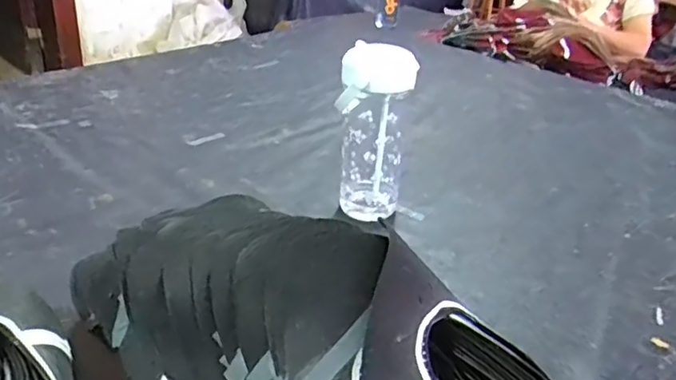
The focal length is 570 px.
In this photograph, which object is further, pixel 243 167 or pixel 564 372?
pixel 243 167

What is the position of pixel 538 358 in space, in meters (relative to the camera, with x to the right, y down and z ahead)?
(0.191, 0.161, 0.544)

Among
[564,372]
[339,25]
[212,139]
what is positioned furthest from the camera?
[339,25]

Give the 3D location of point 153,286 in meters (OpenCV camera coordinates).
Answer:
(-0.147, 0.078, 0.454)

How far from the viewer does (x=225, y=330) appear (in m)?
0.423

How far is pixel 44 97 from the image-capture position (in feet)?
3.397

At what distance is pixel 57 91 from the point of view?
3.498 feet

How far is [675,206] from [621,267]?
19.1cm

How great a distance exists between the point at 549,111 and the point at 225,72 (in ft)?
2.238

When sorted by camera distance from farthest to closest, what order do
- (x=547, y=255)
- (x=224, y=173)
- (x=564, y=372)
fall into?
1. (x=224, y=173)
2. (x=547, y=255)
3. (x=564, y=372)

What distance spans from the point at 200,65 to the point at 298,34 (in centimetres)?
39.0

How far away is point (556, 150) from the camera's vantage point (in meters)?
0.987

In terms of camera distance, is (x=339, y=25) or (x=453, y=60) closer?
(x=453, y=60)

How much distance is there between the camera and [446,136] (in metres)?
1.056

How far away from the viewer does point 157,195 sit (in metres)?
0.769

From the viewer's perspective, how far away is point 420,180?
87.1 cm

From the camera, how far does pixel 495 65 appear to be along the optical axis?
4.519ft

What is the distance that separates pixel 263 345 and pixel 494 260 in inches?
14.01

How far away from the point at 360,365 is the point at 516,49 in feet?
4.261

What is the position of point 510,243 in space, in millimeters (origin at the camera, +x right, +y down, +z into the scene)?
(217, 67, 713)

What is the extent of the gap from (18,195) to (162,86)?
0.475m

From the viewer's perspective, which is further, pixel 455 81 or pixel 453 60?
pixel 453 60

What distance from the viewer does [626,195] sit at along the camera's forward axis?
82.3 centimetres
